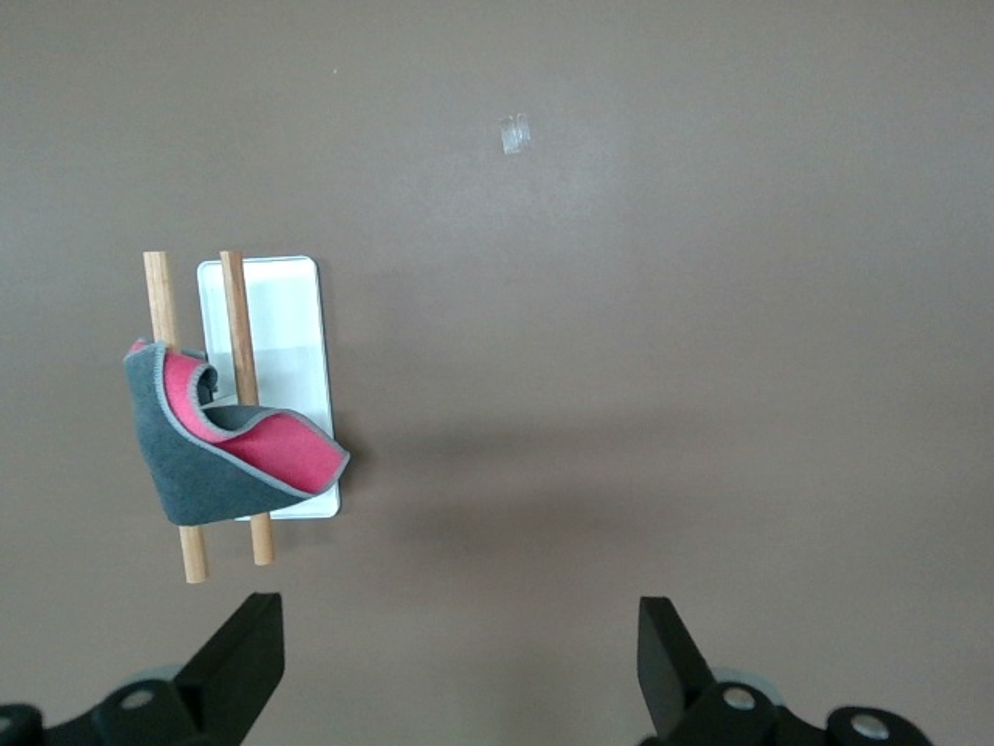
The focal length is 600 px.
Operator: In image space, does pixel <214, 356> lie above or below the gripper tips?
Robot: above
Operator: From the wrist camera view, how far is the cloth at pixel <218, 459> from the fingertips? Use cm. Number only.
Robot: 29.9
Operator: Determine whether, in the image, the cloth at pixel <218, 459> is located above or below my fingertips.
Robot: above
